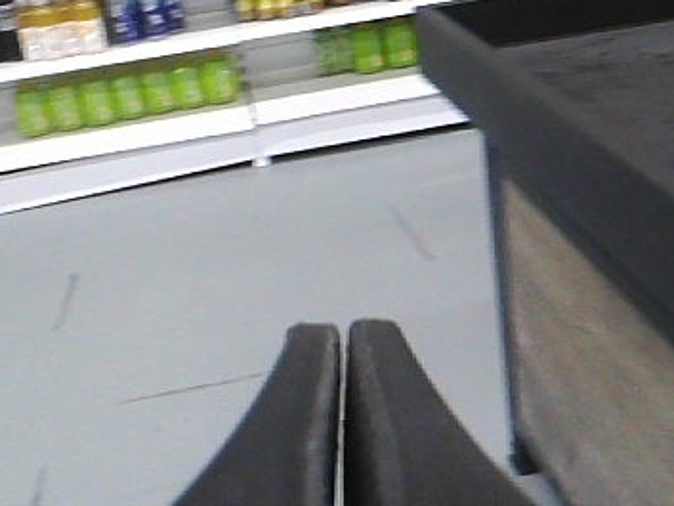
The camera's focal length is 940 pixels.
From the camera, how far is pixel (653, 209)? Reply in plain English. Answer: Along the camera's viewing axis, pixel (653, 209) is 68.8 cm out.
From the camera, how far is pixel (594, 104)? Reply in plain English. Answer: Along the camera's viewing axis, pixel (594, 104) is 104.6 cm out.
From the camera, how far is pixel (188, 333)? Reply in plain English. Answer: Along the camera's viewing axis, pixel (188, 333) is 206.0 cm out.
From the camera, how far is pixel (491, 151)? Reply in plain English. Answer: Along the camera's viewing axis, pixel (491, 151) is 127.4 cm out.
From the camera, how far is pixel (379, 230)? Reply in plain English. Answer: Along the camera's viewing axis, pixel (379, 230) is 240.2 cm out.
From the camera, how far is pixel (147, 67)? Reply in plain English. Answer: Along the camera's viewing axis, pixel (147, 67) is 293.8 cm out.
